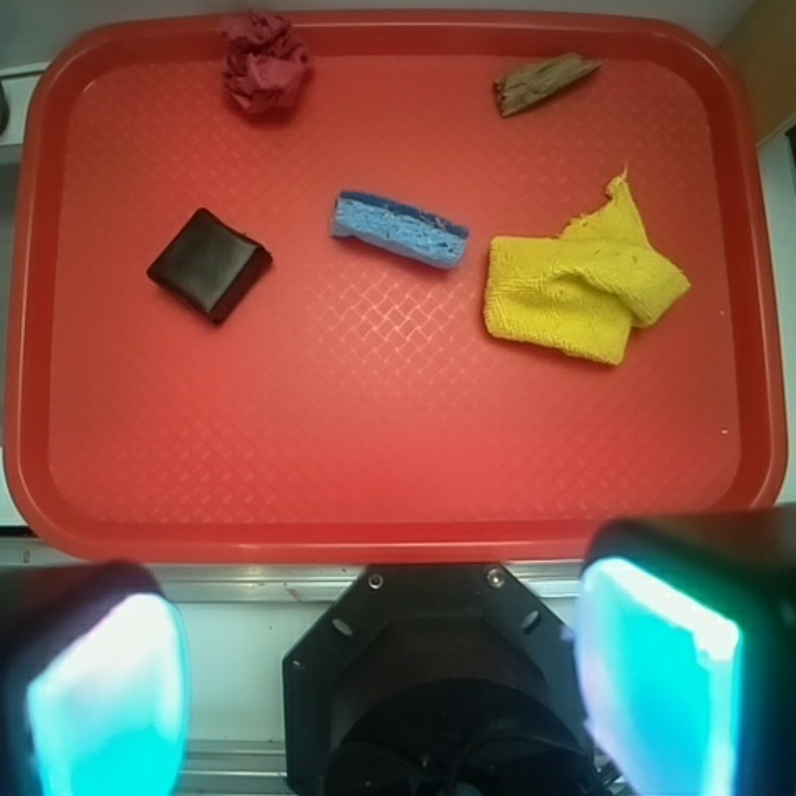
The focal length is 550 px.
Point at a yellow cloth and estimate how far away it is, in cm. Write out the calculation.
Location: (577, 281)
Edges: (492, 334), (654, 251)
Apparent size = √((654 − 492)² + (334 − 251)²) = 182 px
Physical size ≈ 9.7 cm
Distance from the camera = focal length × physical size / apparent size = 550 × 9.7 / 182 = 29.3 cm
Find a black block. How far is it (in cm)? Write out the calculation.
Location: (211, 261)
Edges: (174, 239), (246, 291)
Apparent size = √((246 − 174)² + (291 − 239)²) = 89 px
Physical size ≈ 4.6 cm
Distance from the camera = focal length × physical size / apparent size = 550 × 4.6 / 89 = 28.4 cm
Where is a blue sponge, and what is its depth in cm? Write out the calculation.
Location: (398, 228)
Edges: (336, 210), (465, 249)
Apparent size = √((465 − 336)² + (249 − 210)²) = 135 px
Physical size ≈ 7.0 cm
Distance from the camera = focal length × physical size / apparent size = 550 × 7.0 / 135 = 28.5 cm
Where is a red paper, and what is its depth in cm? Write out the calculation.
Location: (264, 65)
Edges: (225, 64), (308, 61)
Apparent size = √((308 − 225)² + (64 − 61)²) = 83 px
Physical size ≈ 4.5 cm
Distance from the camera = focal length × physical size / apparent size = 550 × 4.5 / 83 = 29.8 cm
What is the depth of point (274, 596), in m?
0.288
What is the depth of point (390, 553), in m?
0.269
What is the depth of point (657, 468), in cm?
28.8
